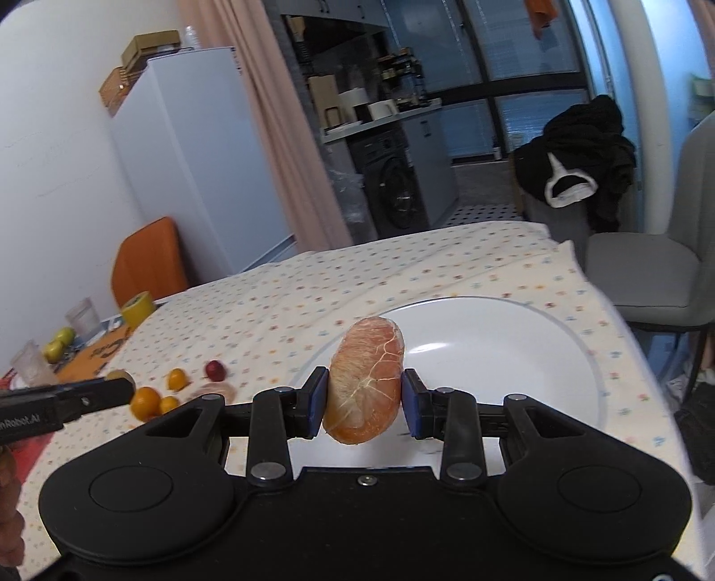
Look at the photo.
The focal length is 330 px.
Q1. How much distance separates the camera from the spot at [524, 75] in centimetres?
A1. Somewhere near 189.5cm.

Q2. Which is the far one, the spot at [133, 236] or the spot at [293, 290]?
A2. It's the spot at [133, 236].

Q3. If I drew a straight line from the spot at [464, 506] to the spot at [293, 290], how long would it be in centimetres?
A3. The distance is about 43.1cm.

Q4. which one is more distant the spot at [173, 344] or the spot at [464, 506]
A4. The spot at [173, 344], I'd say.

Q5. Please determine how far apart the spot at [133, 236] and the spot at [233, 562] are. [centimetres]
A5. Around 151.5cm, point to point.

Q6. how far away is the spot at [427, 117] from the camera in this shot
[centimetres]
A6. Estimated at 223.1cm.

